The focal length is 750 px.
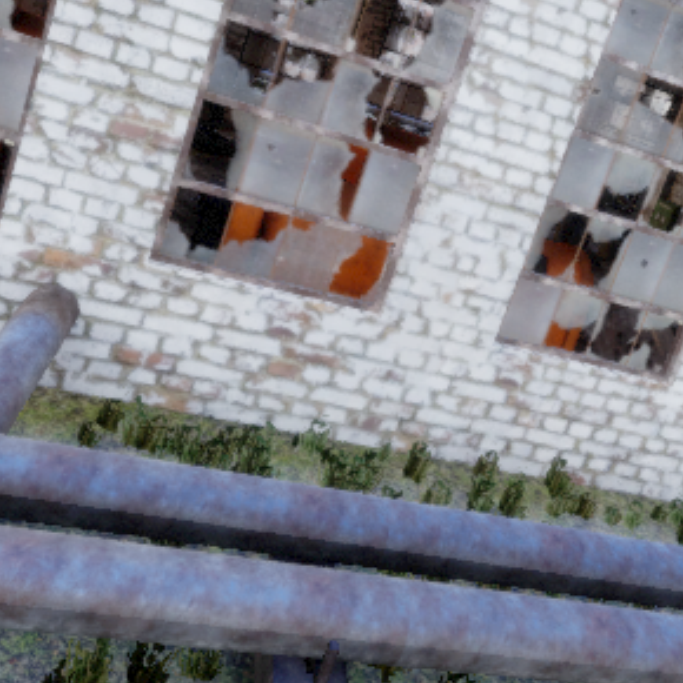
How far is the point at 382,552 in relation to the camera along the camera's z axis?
7.06 m

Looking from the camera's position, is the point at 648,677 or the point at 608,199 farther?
the point at 608,199

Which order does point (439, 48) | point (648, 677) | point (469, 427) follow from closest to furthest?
1. point (648, 677)
2. point (469, 427)
3. point (439, 48)

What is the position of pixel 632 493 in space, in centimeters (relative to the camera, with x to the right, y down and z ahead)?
(441, 221, 1148)

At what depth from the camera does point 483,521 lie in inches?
290

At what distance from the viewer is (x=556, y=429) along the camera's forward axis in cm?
1087

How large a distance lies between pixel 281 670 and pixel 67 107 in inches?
236

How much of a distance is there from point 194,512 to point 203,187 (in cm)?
400

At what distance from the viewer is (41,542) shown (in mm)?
5757

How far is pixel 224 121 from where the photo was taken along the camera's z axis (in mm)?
26254

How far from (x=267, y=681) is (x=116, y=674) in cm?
116

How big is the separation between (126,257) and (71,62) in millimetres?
2290

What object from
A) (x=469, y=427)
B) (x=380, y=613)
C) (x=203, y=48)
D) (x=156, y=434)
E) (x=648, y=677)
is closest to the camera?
(x=380, y=613)

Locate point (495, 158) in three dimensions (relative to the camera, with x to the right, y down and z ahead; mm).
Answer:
(1953, -2310, 9098)

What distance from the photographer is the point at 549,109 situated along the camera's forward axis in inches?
349

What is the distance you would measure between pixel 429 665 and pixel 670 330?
950 centimetres

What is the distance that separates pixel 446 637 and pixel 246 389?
4.71 m

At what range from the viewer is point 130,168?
8816mm

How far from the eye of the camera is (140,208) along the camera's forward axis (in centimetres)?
902

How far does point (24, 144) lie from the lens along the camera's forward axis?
28.3 ft

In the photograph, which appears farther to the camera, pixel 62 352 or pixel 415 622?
pixel 62 352

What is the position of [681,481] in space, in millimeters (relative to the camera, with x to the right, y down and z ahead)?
(5214, 2076, 11493)

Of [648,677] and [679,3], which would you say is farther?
[679,3]
